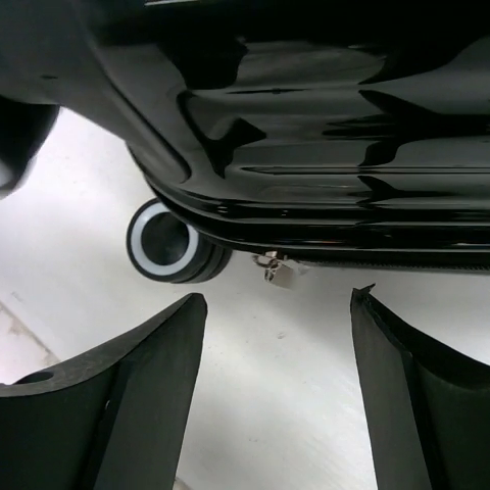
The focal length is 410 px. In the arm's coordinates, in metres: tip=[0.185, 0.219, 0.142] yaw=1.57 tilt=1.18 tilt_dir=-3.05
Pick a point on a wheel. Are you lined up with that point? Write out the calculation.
Wheel: pixel (167, 244)
Where the gripper would land if it went straight down: (326, 330)
Gap right in the image ≈ -0.095 m
Gap up in the image ≈ 0.054 m
Image right, in the arm's axes = (cos(yaw), sin(yaw)) = (cos(1.57), sin(1.57)) = (0.001, 1.000)
Image up, in the arm's axes = (-sin(yaw), cos(yaw)) = (-1.000, 0.001)
Move = gap right × image right + gap up × image up = -0.095 × (0.001, 1.000) + 0.054 × (-1.000, 0.001) = (-0.054, -0.095) m
Goal = tip + move = (0.185, 0.219) + (-0.054, -0.095) = (0.131, 0.124) m
Length of the move = √((-0.054)² + (-0.095)²) = 0.109 m
Lined up (within 0.02 m)? 0.109 ≥ 0.02, so no
